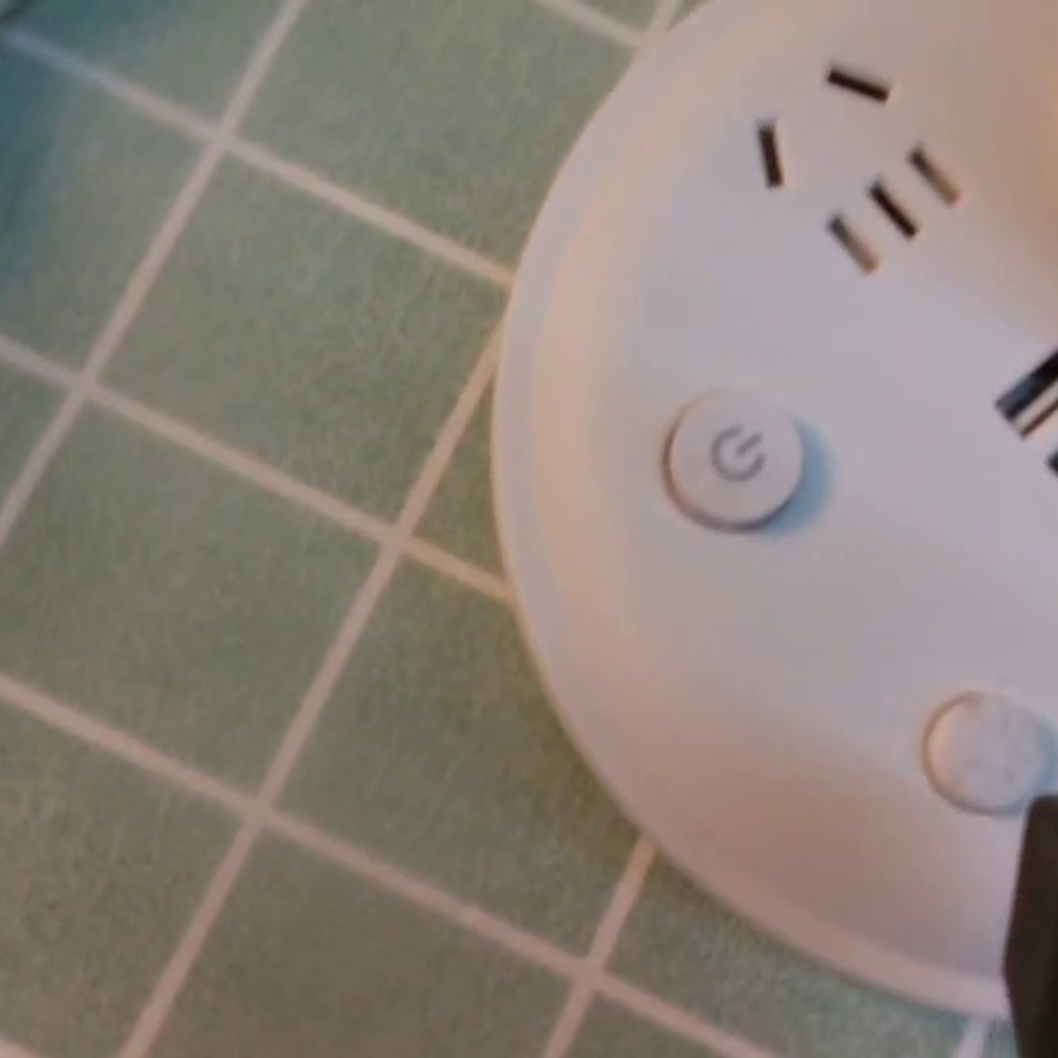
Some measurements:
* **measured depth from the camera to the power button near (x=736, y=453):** 148 millimetres
